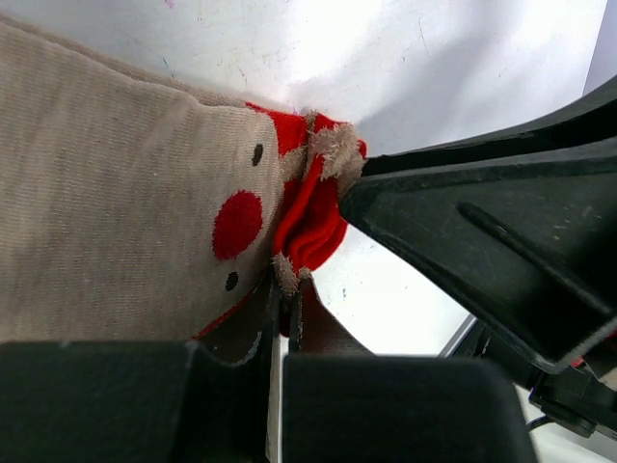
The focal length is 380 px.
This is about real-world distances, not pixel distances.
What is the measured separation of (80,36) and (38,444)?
8.9cm

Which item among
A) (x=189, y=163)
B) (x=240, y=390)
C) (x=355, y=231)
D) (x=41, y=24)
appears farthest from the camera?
(x=355, y=231)

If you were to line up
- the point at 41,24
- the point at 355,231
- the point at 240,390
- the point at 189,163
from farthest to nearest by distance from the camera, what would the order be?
the point at 355,231 → the point at 189,163 → the point at 41,24 → the point at 240,390

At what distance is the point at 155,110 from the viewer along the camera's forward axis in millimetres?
94

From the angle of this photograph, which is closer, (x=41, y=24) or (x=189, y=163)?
(x=41, y=24)

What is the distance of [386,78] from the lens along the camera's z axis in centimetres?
17.1

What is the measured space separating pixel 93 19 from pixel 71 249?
0.053 m

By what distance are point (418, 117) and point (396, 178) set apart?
108 millimetres

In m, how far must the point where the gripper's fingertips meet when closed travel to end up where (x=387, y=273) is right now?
0.103

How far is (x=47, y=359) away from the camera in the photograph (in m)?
0.034

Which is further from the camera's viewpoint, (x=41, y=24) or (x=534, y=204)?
(x=534, y=204)

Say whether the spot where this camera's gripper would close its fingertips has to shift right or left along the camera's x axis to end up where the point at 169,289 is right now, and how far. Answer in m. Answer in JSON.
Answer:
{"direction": "left", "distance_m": 0.034}

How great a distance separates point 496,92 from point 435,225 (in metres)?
0.209

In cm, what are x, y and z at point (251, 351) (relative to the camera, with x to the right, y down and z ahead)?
(-1.1, 2.3, 7.3)

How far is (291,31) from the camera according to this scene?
0.127m

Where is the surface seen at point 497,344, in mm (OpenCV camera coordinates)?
(213, 124, 419)

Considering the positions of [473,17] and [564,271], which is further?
[473,17]

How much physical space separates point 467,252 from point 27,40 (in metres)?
0.121

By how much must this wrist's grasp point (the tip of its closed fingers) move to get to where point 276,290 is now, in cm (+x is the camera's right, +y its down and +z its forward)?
(-0.4, 0.1, -2.5)

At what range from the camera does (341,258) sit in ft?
0.632

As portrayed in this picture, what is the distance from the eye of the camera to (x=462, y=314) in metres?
0.386

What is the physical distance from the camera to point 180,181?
10.3 centimetres

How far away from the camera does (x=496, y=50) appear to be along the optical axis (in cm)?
24.7

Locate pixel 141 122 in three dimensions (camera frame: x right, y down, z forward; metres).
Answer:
(-0.041, -0.027, 0.092)

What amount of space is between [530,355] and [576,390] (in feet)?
1.075

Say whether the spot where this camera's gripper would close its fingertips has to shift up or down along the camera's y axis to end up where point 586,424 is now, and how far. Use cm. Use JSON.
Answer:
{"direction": "down", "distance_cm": 16.2}

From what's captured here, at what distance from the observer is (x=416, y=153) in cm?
13.3
